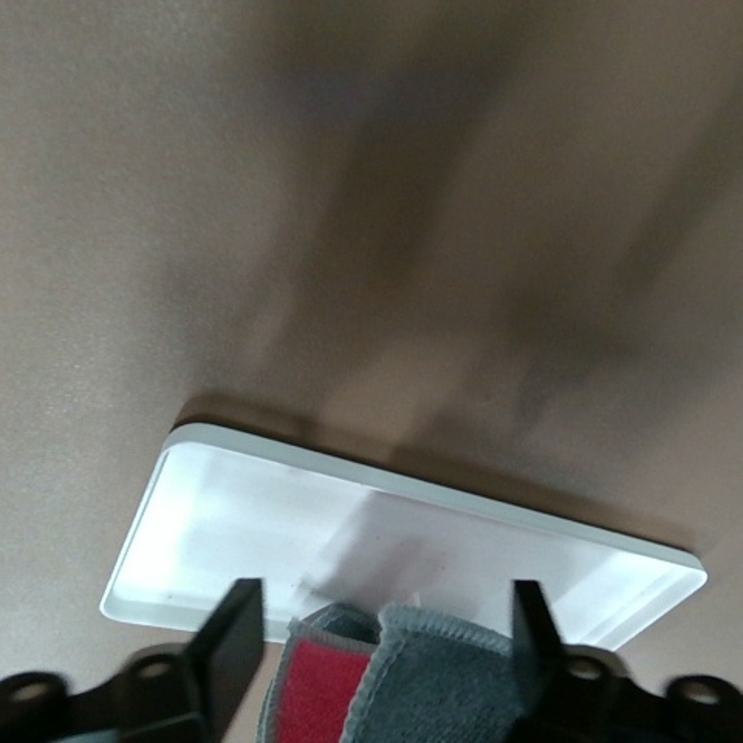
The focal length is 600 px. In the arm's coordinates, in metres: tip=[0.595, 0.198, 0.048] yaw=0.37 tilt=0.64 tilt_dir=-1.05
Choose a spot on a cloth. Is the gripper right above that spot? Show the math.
Cloth: at (390, 681)
Spot straight below the gripper: (388, 604)
Gap right in the image ≈ 0.000 m
Gap up in the image ≈ 0.004 m
Image right, in the arm's axes = (cos(yaw), sin(yaw)) = (cos(0.37), sin(0.37)) = (0.932, 0.362)
Image up, in the arm's axes = (-sin(yaw), cos(yaw)) = (-0.362, 0.932)
Move = gap right × image right + gap up × image up = 0.000 × (0.932, 0.362) + 0.004 × (-0.362, 0.932) = (-0.001, 0.004) m
Target = tip + move = (0.595, 0.198) + (-0.001, 0.004) = (0.594, 0.202) m
Length of the move = √((-0.001)² + 0.004²) = 0.004 m
Lined up (within 0.02 m)? 0.004 < 0.02, so yes
